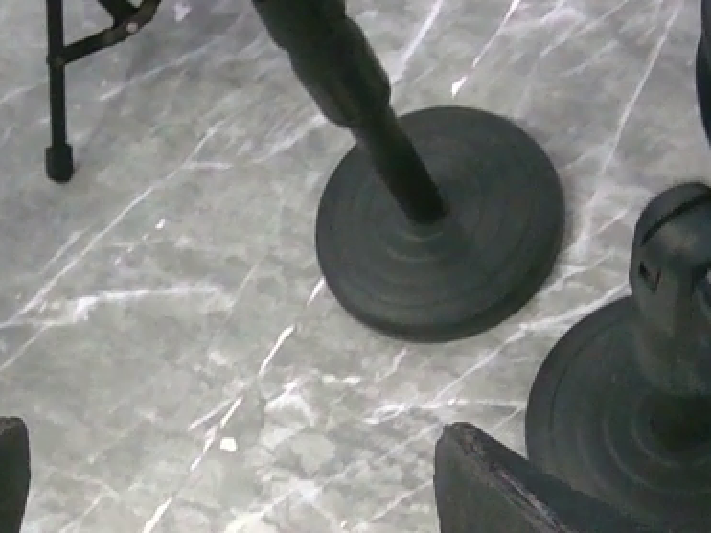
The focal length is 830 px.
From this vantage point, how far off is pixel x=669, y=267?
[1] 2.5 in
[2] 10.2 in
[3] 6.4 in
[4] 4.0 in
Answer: [3] 6.4 in
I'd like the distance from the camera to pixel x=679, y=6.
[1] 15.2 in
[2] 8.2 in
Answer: [1] 15.2 in
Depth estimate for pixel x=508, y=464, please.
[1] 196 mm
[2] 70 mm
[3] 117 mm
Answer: [3] 117 mm
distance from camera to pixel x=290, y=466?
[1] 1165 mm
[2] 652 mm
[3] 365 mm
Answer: [3] 365 mm
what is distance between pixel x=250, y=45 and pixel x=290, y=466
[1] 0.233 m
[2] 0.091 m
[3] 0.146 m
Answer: [1] 0.233 m
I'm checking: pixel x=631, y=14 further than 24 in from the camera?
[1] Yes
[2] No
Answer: [2] No
